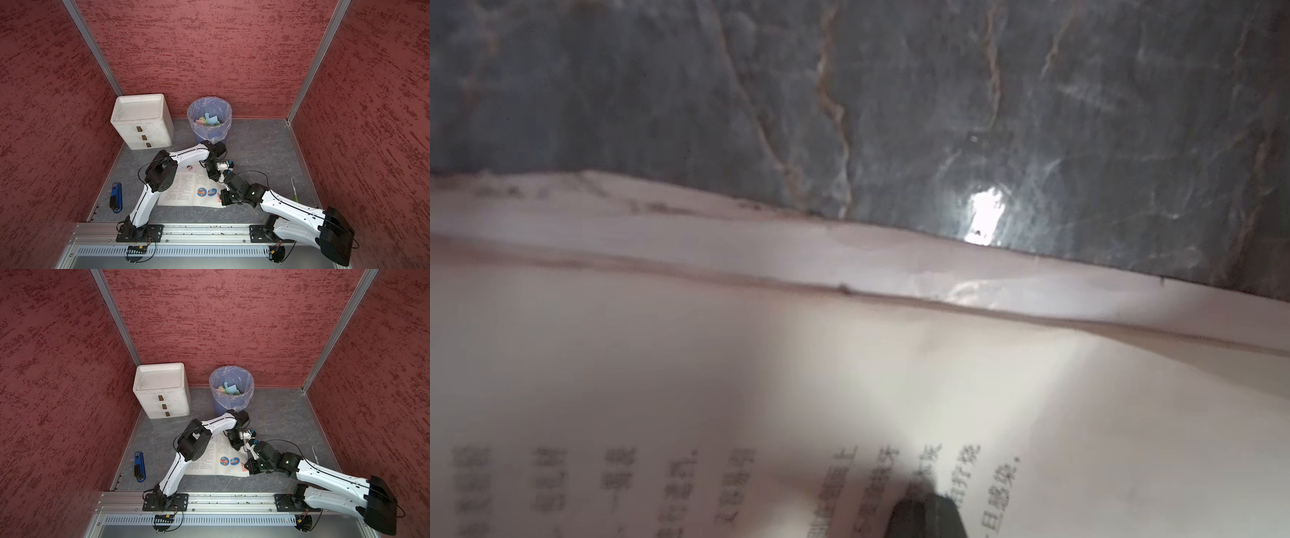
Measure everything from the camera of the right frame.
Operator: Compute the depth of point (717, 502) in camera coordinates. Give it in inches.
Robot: Around 3.4 inches.
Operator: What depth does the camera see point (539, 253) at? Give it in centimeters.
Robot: Around 7.0 centimeters.
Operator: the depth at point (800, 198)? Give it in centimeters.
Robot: Around 7.5 centimeters.
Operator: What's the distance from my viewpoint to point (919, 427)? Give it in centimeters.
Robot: Around 8.8 centimeters.
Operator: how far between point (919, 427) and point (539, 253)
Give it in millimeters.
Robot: Around 62 millimeters.
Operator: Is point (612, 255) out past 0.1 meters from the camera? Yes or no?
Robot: No.
